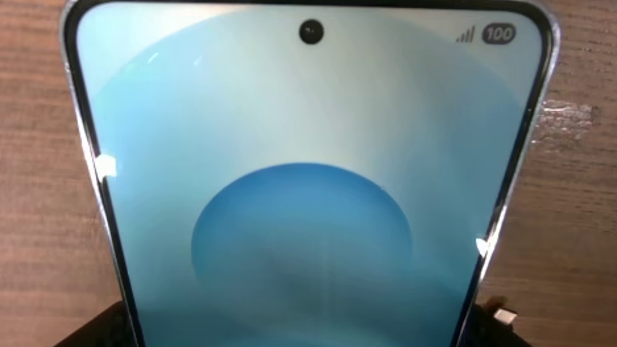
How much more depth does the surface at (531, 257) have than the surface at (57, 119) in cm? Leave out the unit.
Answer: 4.3
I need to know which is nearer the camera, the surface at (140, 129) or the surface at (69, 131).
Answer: surface at (140, 129)
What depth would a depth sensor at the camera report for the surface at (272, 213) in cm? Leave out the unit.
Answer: 7.0
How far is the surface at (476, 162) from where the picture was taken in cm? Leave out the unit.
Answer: 6.9
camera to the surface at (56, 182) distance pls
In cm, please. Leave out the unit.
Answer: 13.5
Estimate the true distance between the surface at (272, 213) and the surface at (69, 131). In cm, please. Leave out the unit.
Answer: 9.0
